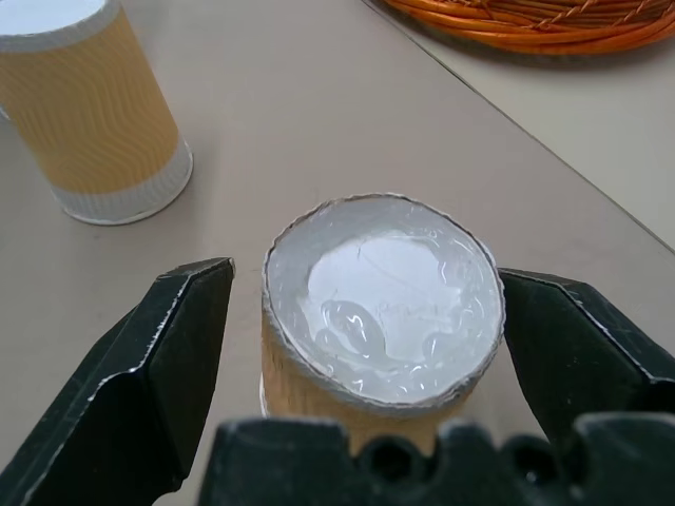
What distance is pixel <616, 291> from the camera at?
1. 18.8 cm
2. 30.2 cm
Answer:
1
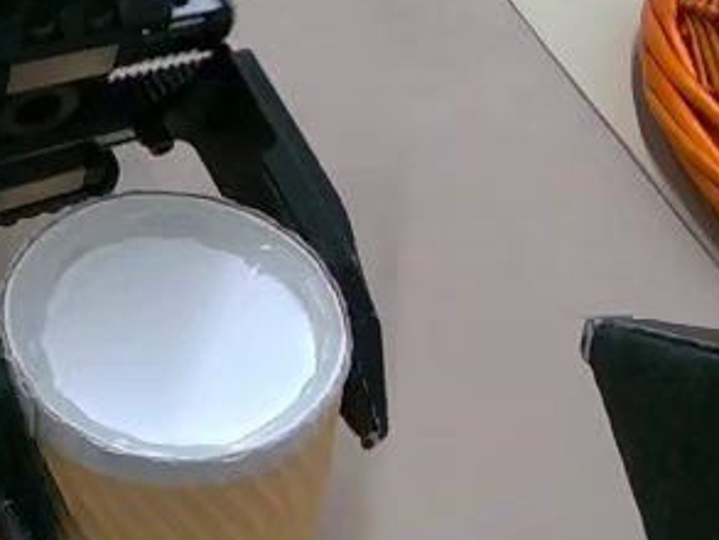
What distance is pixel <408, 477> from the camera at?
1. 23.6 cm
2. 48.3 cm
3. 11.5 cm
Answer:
1
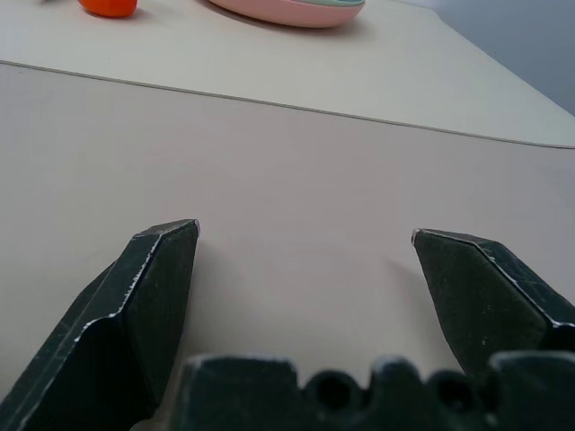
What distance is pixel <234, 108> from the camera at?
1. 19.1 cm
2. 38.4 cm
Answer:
1
